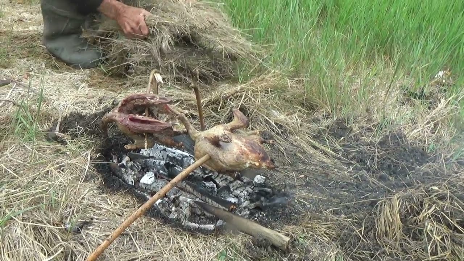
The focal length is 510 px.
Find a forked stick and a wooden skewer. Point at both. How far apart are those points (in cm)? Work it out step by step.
Forked stick: pixel (198, 99), depth ≈ 212.5 cm
Wooden skewer: pixel (145, 207), depth ≈ 168.8 cm
Gap in the image plane ≈ 41.0 cm
Depth gap = 212.5 - 168.8 = 43.7 cm
Distance = sqrt(gap in the image plane^2 + depth gap^2) = sqrt(41.0^2 + 43.7^2) = 59.9 cm
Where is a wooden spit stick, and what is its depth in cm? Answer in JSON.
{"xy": [246, 225], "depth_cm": 193.9}
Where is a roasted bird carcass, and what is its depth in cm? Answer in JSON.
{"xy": [228, 143], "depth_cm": 188.0}
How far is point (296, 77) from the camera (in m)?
2.946
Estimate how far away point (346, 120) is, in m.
2.556
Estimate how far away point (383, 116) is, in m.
2.516
